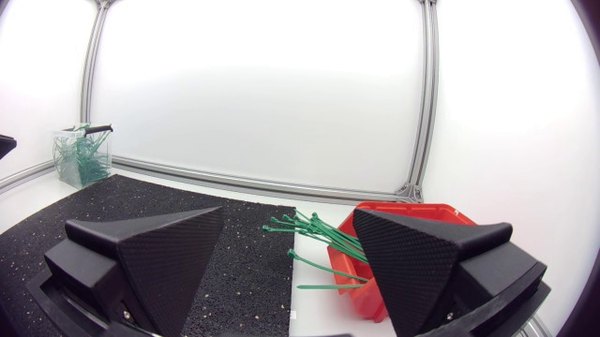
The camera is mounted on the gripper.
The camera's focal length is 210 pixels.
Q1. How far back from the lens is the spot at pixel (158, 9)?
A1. 53.3 cm

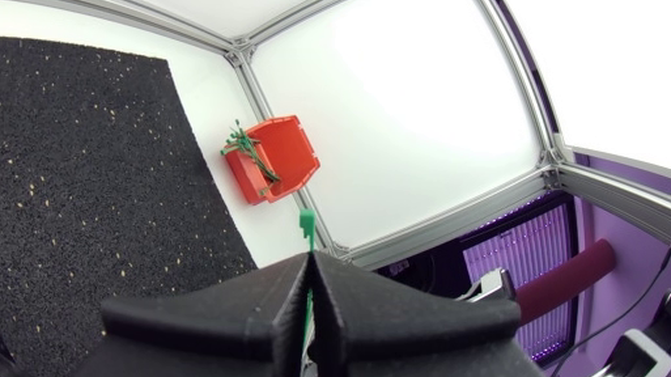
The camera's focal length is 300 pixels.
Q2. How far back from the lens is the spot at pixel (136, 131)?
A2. 33.6 cm

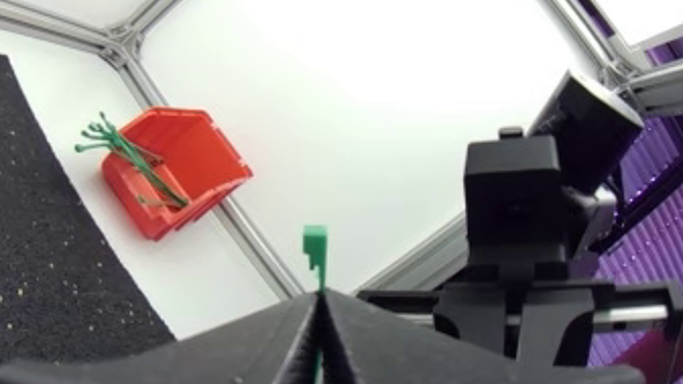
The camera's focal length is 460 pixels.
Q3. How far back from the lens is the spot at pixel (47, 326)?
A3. 33.6 cm

